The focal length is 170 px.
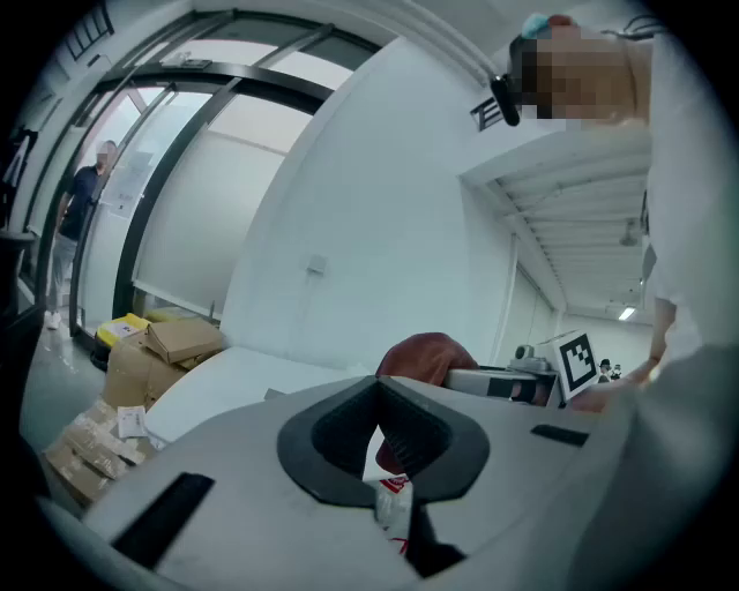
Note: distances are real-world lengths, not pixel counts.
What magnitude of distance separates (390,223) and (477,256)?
2.906 feet

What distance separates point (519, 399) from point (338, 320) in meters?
0.84

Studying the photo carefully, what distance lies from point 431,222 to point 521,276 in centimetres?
213.2

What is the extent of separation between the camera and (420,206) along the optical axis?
42.36 inches

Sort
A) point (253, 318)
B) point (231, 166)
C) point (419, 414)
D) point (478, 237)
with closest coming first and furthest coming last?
point (419, 414)
point (253, 318)
point (231, 166)
point (478, 237)

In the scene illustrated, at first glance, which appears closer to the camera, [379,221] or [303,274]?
[303,274]

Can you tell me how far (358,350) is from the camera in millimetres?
961

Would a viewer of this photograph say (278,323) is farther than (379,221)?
No

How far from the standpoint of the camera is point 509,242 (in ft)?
5.47

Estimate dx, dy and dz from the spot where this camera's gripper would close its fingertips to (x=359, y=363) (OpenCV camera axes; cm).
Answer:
(-8.2, 35.2, 85.8)

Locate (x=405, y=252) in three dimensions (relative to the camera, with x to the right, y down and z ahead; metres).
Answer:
(0.207, -0.256, 1.048)

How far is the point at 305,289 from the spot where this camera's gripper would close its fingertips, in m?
0.80

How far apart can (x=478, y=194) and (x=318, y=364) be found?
6.213 ft

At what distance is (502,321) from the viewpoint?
5.252 ft

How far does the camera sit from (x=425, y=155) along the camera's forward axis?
1.07m

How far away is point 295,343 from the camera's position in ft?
2.69

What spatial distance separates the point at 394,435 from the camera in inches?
3.42

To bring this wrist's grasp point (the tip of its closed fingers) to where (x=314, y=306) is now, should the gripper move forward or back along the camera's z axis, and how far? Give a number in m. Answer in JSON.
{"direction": "forward", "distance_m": 0.745}

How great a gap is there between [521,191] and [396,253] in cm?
158.3

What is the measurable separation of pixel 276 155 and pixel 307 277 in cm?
99.6

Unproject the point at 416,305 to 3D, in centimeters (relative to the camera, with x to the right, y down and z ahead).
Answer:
(28.4, 7.7, 110.2)

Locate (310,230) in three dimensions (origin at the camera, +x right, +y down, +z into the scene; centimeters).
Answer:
(-31.3, -31.9, 81.8)

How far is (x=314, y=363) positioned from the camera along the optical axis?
866 mm

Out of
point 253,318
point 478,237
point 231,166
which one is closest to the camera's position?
point 253,318

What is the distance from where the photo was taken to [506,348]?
2081mm

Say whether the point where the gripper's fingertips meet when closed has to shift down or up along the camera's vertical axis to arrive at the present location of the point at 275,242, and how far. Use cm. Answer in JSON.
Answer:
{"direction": "up", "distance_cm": 29.7}
